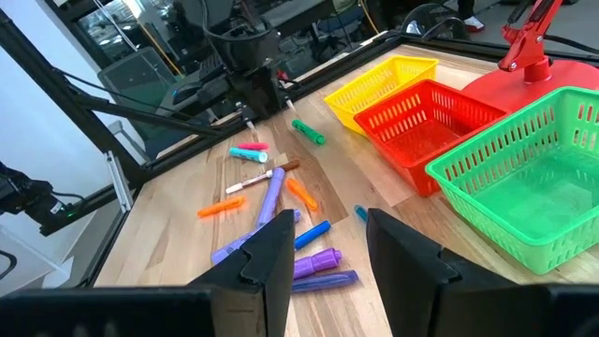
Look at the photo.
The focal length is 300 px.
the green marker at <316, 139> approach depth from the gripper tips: 41 centimetres
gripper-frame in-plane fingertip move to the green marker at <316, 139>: right: 1 centimetre, then down: 8 centimetres
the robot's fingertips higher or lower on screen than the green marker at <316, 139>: lower
